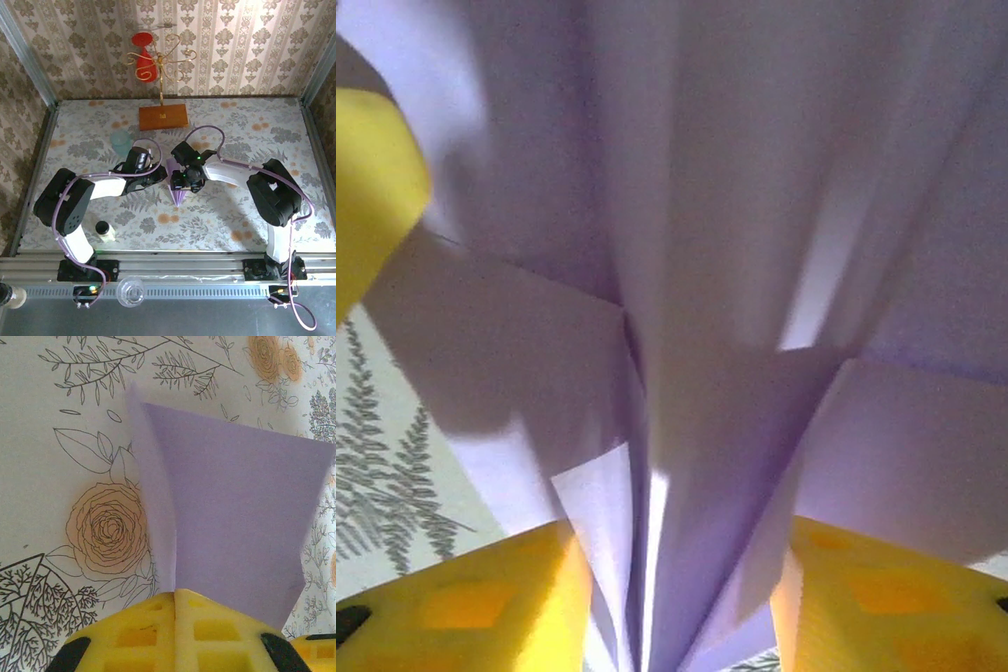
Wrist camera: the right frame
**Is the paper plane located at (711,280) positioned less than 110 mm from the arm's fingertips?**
yep

